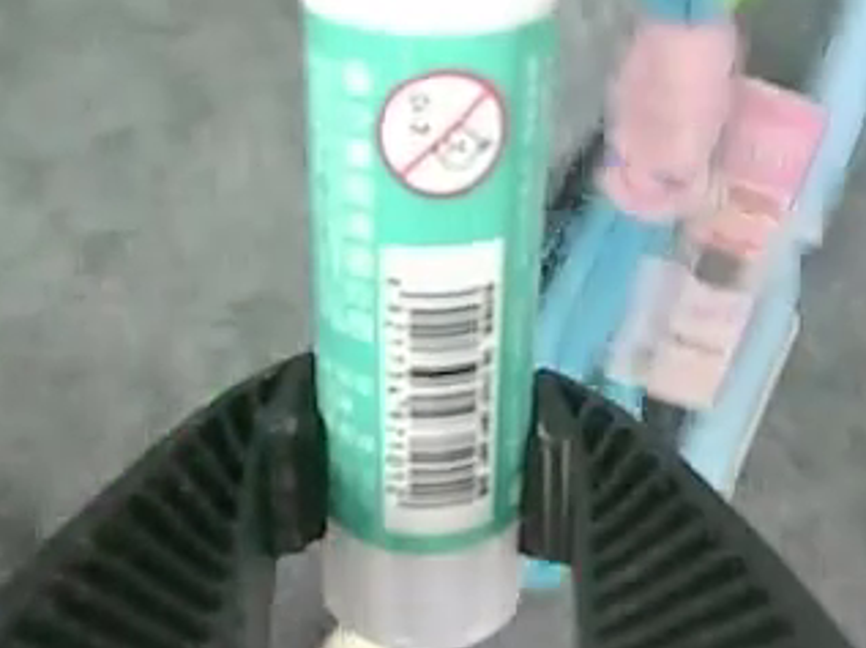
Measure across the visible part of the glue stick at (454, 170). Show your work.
Actual size ≈ 1.9 cm
Endpoints: (310, 170), (545, 170)
Size in pixels = 545 − 310 = 235 px
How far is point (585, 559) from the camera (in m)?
0.103
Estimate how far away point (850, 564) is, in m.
0.253
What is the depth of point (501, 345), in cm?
10.8
